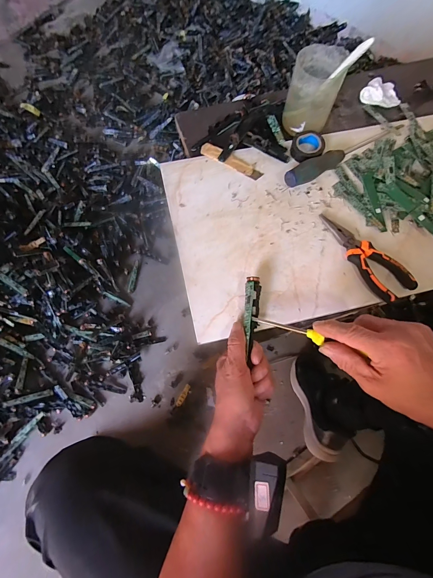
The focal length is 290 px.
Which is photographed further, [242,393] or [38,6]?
[38,6]

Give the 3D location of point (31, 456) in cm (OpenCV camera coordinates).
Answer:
(-45.1, 40.7, 70.8)

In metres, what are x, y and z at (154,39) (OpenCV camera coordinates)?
(-0.235, -0.945, 1.101)

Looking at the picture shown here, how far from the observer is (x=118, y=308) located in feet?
2.70

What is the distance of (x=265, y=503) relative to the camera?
277mm

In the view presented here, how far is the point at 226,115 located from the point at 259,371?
42.2 centimetres

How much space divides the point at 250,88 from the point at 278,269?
91.0cm

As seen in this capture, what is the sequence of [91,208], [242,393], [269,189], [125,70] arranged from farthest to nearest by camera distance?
[125,70], [91,208], [269,189], [242,393]

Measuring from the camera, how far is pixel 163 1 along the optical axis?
3.689ft

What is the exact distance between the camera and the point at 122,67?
3.465 ft

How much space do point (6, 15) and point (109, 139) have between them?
0.59 meters

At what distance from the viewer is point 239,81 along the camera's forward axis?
101.1cm

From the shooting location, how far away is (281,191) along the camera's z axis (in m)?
0.45

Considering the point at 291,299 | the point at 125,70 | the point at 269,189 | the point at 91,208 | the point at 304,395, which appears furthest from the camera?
the point at 125,70

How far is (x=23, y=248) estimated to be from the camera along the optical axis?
0.74m

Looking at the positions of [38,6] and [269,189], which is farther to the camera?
[38,6]

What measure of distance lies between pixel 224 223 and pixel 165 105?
0.81m

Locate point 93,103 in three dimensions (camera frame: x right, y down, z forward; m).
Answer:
(-0.432, -0.653, 1.023)

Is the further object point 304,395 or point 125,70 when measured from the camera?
point 125,70

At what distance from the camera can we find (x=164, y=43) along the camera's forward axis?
1098 mm

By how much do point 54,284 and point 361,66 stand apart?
1.27 meters

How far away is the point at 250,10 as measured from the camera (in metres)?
1.08

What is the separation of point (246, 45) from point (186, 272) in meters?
1.10
